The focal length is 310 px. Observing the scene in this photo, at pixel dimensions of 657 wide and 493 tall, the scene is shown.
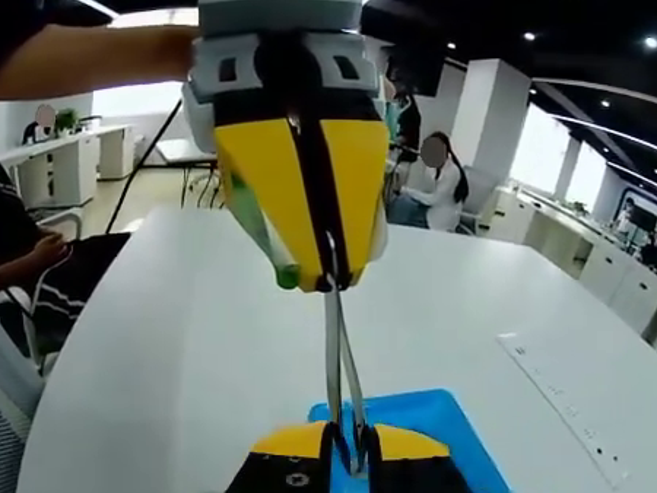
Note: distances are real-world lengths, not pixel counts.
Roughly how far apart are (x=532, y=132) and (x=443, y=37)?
215.2 centimetres

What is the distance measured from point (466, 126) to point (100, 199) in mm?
4522

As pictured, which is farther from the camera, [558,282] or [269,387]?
[558,282]

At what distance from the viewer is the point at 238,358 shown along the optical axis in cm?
29.0

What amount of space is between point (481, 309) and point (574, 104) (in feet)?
16.593

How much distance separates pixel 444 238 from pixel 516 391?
20.92 inches

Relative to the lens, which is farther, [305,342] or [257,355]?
[305,342]

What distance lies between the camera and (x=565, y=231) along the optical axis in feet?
8.223

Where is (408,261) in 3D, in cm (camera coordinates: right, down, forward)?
(15.5, 2.8, 58.8)

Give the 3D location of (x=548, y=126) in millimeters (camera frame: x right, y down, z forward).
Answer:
(3643, -2222, 4017)

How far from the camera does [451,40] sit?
10.522ft

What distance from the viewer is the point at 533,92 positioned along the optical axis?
3.682 meters

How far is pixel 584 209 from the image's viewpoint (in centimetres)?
396.2

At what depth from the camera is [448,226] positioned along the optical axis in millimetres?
2057

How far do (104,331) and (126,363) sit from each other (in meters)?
0.063

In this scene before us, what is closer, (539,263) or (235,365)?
(235,365)

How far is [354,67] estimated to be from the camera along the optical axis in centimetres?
11.2

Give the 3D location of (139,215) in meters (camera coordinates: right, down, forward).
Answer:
(-1.650, -0.323, 2.337)

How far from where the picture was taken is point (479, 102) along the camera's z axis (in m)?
3.440

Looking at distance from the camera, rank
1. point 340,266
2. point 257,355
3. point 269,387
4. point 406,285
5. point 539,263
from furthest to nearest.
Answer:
point 539,263 → point 406,285 → point 257,355 → point 269,387 → point 340,266

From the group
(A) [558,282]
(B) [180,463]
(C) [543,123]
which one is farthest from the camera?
(C) [543,123]

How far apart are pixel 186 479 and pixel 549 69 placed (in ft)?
15.199

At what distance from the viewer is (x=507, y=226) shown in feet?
9.603
